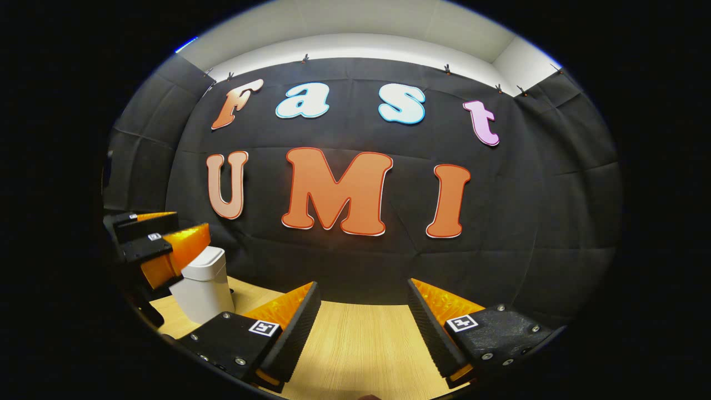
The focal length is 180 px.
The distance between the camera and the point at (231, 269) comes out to 63.4 centimeters.
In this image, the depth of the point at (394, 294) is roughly 60.2 centimeters.
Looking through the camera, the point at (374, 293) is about 60.5 centimeters away.
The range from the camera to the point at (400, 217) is 57.7 centimeters.
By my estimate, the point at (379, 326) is 48.1 centimeters from the camera.
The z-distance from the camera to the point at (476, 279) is 58.0 centimeters.
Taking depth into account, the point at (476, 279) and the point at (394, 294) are 37.3 centimeters apart.
